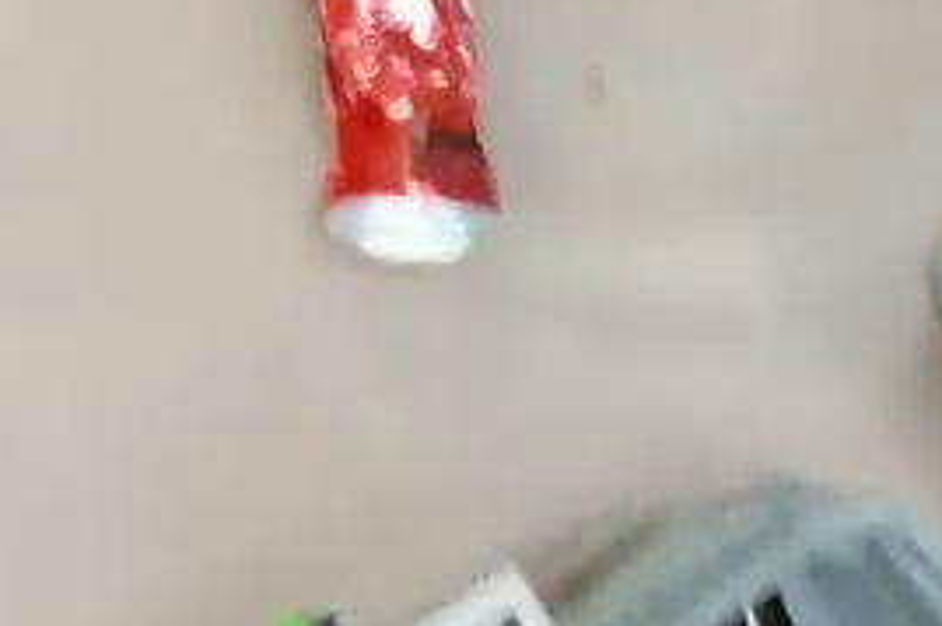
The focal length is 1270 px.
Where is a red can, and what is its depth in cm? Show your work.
Position in the image: (397, 40)
Edges: (323, 54), (473, 40)
Size in pixels = sqrt((473 - 323)**2 + (54 - 40)**2) = 151 px
Actual size ~ 4.4 cm
Depth = focal length * actual size / size in pixels = 1270 * 4.4 / 151 = 37.0 cm
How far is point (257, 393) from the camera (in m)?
0.37
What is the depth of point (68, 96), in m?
0.37
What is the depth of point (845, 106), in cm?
41.7
